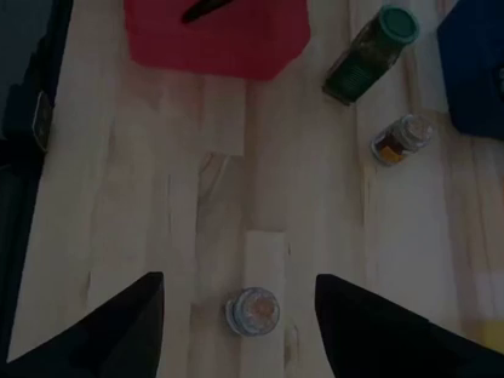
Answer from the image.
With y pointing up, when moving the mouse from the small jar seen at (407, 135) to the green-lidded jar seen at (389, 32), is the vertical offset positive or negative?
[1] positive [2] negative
1
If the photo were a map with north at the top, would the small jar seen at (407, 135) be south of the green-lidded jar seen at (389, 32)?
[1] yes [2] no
1
